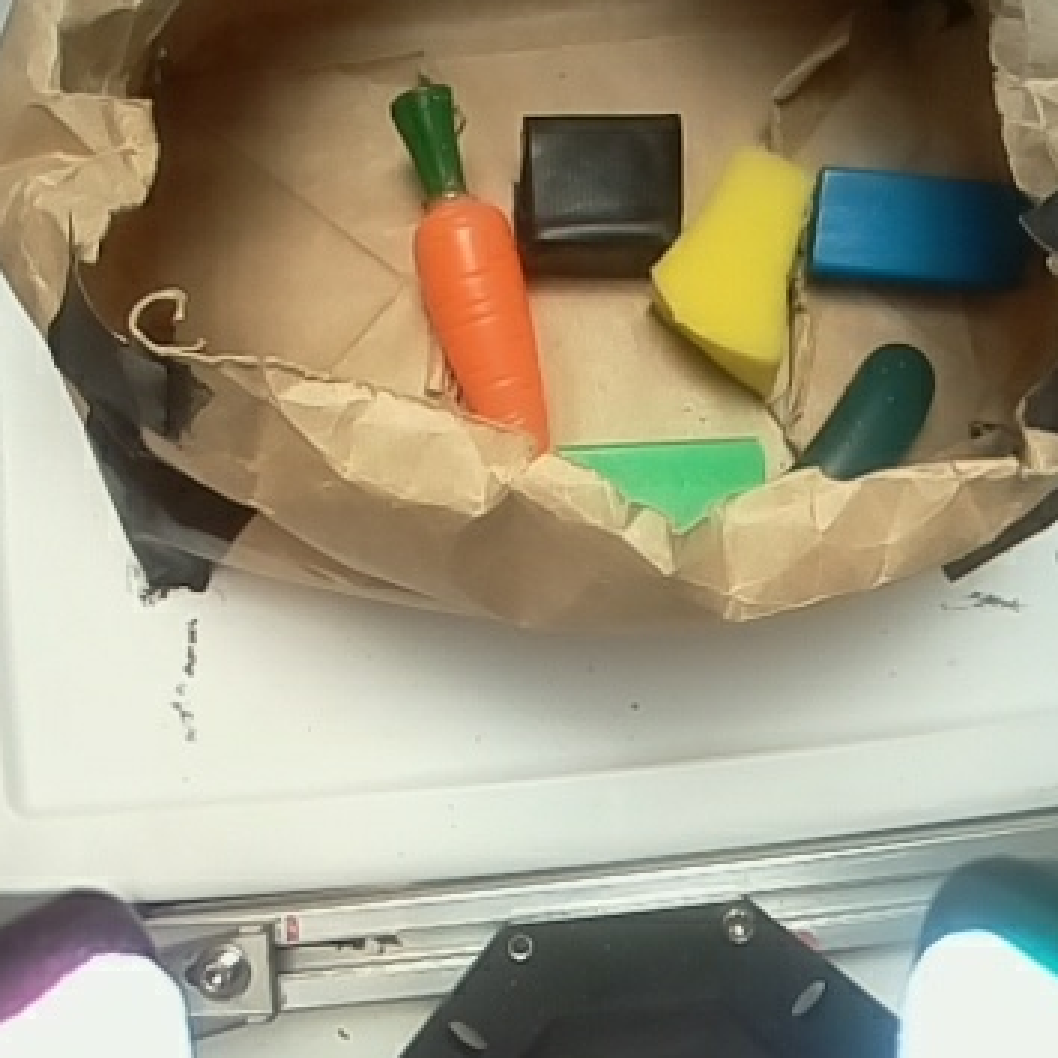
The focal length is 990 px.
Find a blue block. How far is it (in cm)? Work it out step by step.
Location: (925, 231)
Opposite edges: (918, 284), (927, 177)
Span in pixels = sqrt((927 - 918)^2 + (284 - 177)^2) = 107 px
Physical span ≈ 3.1 cm
Distance from the camera = focal length * physical span / span in pixels = 990 * 3.1 / 107 = 28.7 cm
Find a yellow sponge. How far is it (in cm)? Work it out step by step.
Location: (718, 276)
Opposite edges: (700, 345), (811, 192)
Span in pixels = sqrt((811 - 700)^2 + (345 - 192)^2) = 189 px
Physical span ≈ 5.4 cm
Distance from the camera = focal length * physical span / span in pixels = 990 * 5.4 / 189 = 28.3 cm
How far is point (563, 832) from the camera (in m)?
0.282
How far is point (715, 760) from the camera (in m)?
0.283
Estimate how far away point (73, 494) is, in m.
0.296
